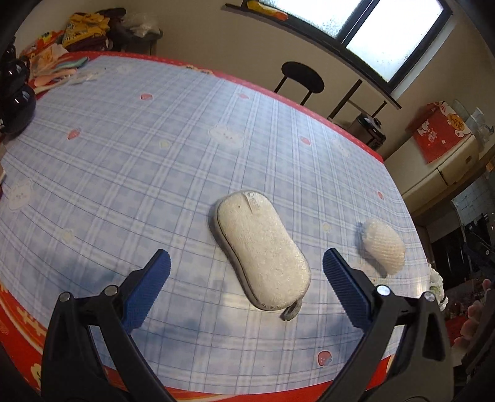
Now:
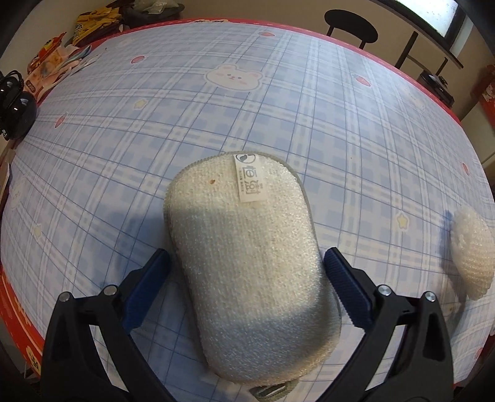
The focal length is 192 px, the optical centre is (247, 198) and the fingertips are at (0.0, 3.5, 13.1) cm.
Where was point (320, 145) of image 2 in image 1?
[279, 187]
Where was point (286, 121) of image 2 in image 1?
[261, 172]
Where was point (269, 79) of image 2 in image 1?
[249, 141]
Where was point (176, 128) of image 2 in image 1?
[199, 170]
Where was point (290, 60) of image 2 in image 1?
[260, 125]
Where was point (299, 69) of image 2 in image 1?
[266, 133]
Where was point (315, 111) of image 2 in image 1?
[276, 166]
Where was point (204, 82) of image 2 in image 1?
[209, 138]
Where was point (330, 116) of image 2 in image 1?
[284, 169]
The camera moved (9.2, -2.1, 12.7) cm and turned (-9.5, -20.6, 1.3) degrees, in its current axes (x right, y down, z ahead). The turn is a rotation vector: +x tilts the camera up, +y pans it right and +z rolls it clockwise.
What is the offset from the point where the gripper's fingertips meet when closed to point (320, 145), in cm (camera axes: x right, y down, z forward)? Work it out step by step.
Match in image 1: (279, 187)
Lens distortion: too large to triangulate
Depth ≈ 13.8 cm
Right of the camera ≈ 5.7 cm
Down from the camera ≈ -4.2 cm
From the fingertips = (right, down, depth) - fingertips = (5.7, -4.2, 13.8) - (0.0, 3.5, 13.1) = (5.7, -7.7, 0.7) cm
Is that point where the fingertips would close? no
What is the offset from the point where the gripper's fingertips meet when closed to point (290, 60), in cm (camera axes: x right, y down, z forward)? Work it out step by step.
Match in image 1: (260, 125)
Lens distortion: too large to triangulate
Depth ≈ 18.8 cm
Right of the camera ≈ 5.4 cm
Down from the camera ≈ -17.2 cm
From the fingertips = (right, down, depth) - fingertips = (5.4, -17.2, 18.8) - (0.0, 3.5, 13.1) = (5.4, -20.7, 5.7) cm
Is that point where the fingertips would close? no
